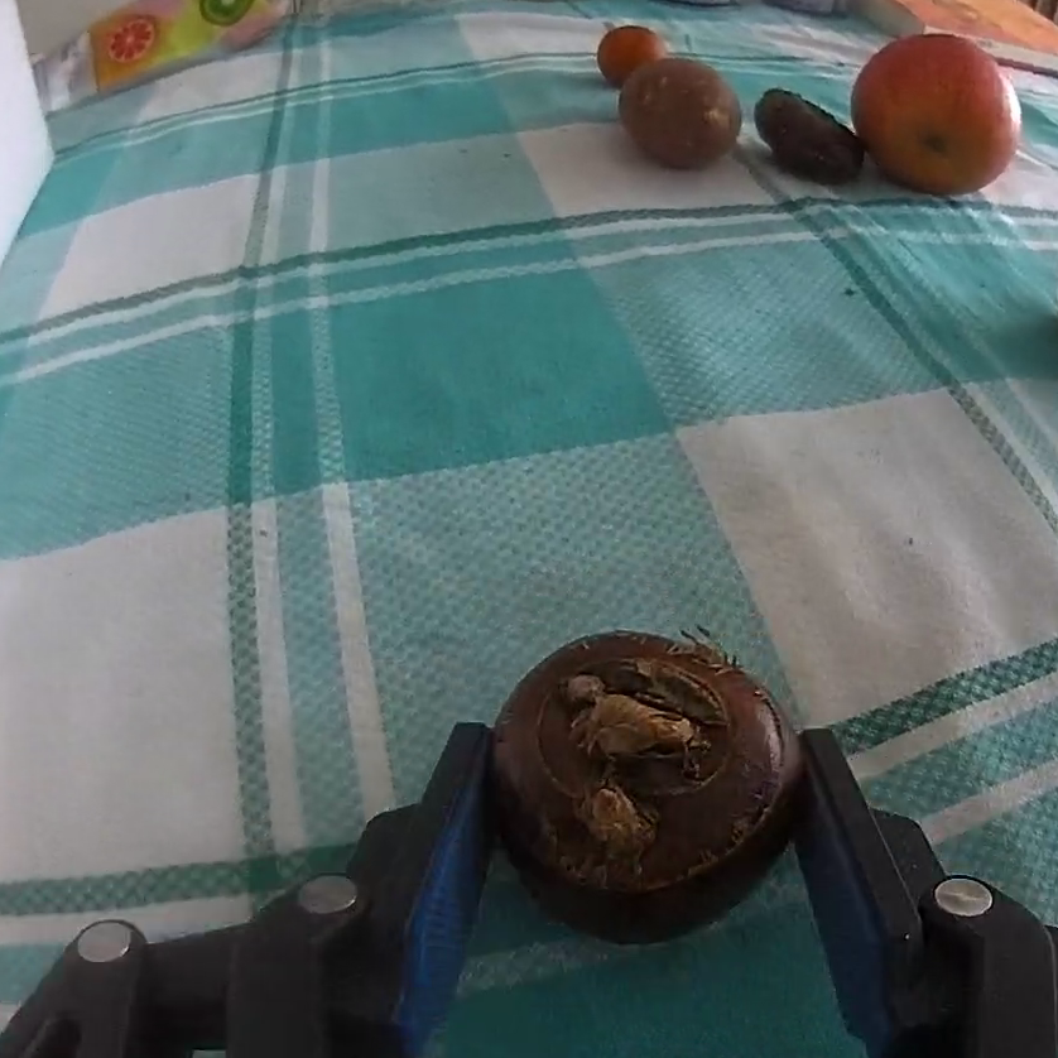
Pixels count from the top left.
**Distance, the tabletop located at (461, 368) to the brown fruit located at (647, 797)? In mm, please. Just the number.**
123

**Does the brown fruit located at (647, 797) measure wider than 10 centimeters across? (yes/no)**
no

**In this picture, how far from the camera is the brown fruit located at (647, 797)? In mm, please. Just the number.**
98

